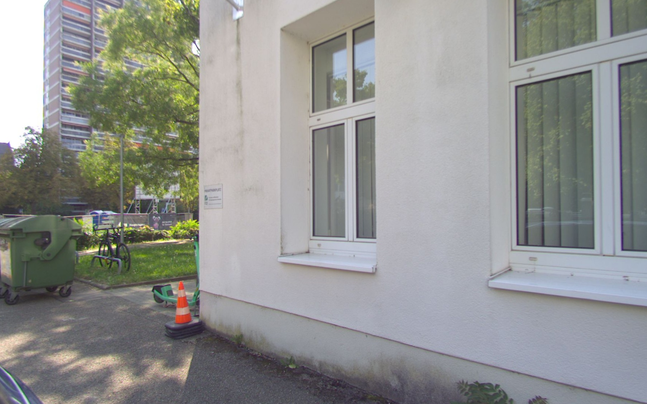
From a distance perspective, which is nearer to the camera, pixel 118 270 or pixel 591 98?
pixel 591 98

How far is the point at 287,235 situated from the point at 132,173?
57.2ft

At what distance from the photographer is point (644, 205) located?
2368 mm

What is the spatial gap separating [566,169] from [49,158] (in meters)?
56.4

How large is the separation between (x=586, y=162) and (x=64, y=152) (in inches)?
2386

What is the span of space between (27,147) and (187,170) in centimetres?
3400

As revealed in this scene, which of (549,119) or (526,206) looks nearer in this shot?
(526,206)

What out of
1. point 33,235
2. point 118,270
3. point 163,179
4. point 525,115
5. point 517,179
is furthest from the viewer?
point 163,179

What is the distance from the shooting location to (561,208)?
2.94 meters

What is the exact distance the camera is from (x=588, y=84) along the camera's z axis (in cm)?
285

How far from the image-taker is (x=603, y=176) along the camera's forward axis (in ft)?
9.15

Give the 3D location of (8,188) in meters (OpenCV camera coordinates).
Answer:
(-36.77, -1.54, 44.19)

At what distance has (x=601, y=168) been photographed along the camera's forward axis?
235 centimetres

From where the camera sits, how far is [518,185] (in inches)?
103

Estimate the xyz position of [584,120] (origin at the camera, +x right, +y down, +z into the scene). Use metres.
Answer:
(1.96, -0.59, 2.86)

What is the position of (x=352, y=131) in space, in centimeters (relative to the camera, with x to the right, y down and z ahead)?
(28, -67, 367)

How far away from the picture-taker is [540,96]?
2924 mm

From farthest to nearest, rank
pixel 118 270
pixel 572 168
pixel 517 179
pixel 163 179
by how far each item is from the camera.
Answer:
pixel 163 179
pixel 118 270
pixel 572 168
pixel 517 179

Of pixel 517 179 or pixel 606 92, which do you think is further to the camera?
pixel 606 92

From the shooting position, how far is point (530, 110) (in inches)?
107

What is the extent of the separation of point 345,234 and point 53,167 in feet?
181

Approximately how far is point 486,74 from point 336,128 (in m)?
2.16

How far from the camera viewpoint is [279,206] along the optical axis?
149 inches
